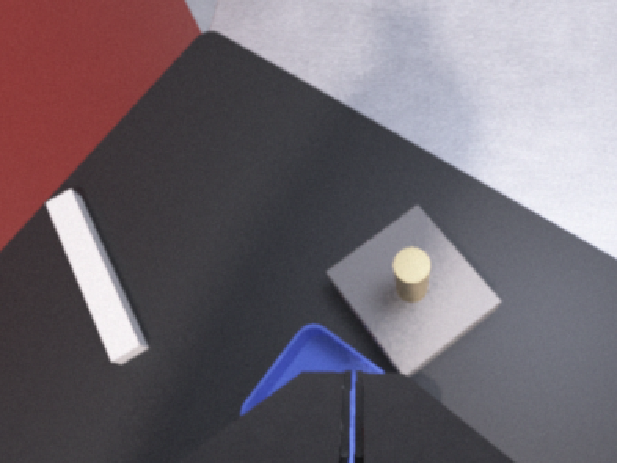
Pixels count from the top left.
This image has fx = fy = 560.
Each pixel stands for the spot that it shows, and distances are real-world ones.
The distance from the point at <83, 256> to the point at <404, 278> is 21 cm.
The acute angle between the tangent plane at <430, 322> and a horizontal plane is 0°.
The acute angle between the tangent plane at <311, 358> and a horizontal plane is 0°.
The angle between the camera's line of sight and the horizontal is 68°.
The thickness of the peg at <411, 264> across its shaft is 2 cm.
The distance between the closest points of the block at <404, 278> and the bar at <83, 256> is 12 cm.
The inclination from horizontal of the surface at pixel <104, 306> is 0°.
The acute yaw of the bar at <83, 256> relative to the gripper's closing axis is 58°.
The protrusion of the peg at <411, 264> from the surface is 4 cm.
